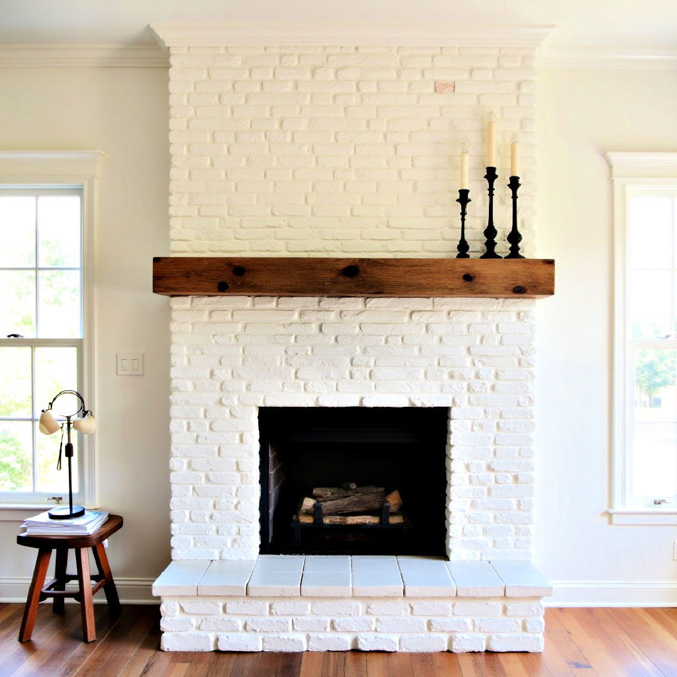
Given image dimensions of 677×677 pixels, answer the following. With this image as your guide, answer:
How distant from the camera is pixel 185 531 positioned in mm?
2633

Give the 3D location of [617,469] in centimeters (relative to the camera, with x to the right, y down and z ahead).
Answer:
(138, 65, 287)

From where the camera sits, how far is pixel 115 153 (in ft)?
9.43

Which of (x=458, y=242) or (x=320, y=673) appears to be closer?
(x=320, y=673)

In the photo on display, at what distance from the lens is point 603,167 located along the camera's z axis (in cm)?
286

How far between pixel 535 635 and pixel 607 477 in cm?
89

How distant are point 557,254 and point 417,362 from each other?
36.6 inches

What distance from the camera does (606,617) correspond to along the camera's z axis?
2744 mm

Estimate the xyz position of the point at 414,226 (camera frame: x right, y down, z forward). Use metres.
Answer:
(0.35, -0.51, 2.64)

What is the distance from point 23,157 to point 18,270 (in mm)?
560

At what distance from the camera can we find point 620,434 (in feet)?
9.45

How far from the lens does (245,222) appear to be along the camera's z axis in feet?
8.68

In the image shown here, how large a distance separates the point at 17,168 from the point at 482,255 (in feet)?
7.52

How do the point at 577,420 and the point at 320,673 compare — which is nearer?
the point at 320,673

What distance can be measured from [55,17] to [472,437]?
8.67 feet

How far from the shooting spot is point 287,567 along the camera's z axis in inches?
100

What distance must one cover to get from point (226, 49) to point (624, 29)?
70.9 inches

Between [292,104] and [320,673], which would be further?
[292,104]

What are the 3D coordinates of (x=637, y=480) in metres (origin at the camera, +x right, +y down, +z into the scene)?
(1.53, 0.73, 2.97)

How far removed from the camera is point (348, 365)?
8.63ft

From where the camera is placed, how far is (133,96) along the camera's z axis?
2.87m
